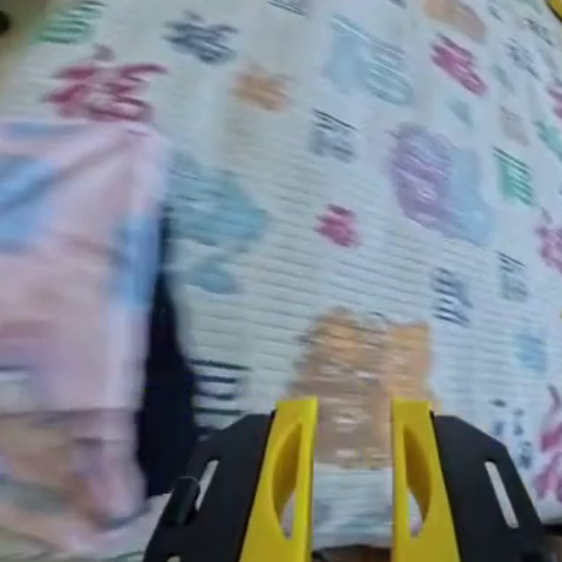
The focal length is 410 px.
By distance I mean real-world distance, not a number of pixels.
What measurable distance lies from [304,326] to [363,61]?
44.2 cm

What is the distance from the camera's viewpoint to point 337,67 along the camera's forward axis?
22.52 inches

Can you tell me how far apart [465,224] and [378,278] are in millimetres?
194

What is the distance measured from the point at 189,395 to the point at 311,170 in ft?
0.960

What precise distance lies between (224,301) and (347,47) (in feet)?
1.494

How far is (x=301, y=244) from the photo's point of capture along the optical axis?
458 mm

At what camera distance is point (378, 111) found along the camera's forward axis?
57.0cm

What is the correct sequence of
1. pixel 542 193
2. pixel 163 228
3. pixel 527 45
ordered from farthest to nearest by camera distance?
pixel 527 45, pixel 542 193, pixel 163 228

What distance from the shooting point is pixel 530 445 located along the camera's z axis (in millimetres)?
492

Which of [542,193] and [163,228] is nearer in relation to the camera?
[163,228]

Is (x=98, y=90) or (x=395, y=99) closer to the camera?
(x=98, y=90)

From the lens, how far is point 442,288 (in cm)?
50.6

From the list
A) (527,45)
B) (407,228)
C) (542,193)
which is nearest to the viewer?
(407,228)

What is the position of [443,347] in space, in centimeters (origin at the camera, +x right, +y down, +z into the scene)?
(20.4, 7.8, 47.9)

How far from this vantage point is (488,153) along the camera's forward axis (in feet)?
2.120

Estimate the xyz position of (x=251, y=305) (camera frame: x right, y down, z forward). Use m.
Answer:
(-0.030, 0.024, 0.423)

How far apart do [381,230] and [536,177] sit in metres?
0.430

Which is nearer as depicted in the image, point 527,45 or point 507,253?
point 507,253

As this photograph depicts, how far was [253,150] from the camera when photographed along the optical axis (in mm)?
467

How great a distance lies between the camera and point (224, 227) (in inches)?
17.40

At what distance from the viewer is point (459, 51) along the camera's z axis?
0.728 m

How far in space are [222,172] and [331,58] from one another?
27.7 centimetres

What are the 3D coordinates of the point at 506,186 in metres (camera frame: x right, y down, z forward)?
(0.374, -0.181, 0.635)
